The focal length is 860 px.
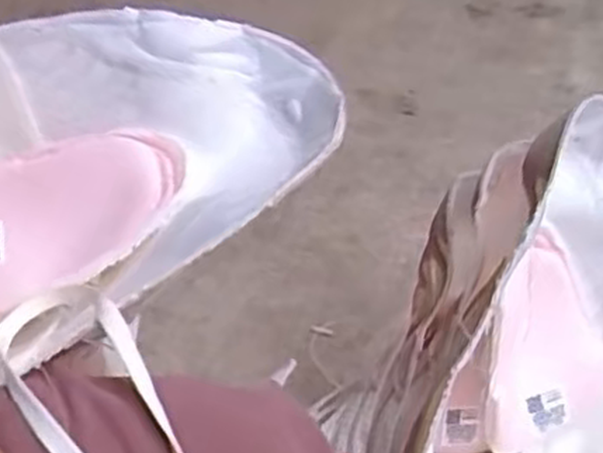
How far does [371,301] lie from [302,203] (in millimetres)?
118

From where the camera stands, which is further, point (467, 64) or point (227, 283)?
point (467, 64)

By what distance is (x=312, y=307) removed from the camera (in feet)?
2.495

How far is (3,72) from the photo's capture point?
1.322 ft

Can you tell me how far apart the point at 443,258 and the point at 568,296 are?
75mm

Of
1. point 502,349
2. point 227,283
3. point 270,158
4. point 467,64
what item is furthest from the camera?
point 467,64

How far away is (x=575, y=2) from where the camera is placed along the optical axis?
1.054m

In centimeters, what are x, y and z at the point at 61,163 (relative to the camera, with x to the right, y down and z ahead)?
(-11.4, -3.0, 40.2)

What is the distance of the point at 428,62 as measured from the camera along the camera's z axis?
0.955 metres

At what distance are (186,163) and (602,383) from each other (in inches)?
11.36

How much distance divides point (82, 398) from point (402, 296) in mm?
493

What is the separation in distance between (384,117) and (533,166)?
1.700 feet

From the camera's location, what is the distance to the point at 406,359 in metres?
0.465

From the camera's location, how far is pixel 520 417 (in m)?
0.476

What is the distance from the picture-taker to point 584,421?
51.4cm

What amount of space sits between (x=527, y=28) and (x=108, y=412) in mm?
845

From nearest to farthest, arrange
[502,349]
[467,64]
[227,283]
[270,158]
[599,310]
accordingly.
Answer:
1. [270,158]
2. [502,349]
3. [599,310]
4. [227,283]
5. [467,64]

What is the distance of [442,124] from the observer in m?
0.904

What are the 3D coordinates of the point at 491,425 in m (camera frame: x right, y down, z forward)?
(0.101, 0.107, 0.468)

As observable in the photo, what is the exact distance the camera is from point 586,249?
0.484 metres

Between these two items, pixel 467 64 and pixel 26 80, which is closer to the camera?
pixel 26 80

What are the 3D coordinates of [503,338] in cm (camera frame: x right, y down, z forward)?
(10.5, 5.8, 45.5)
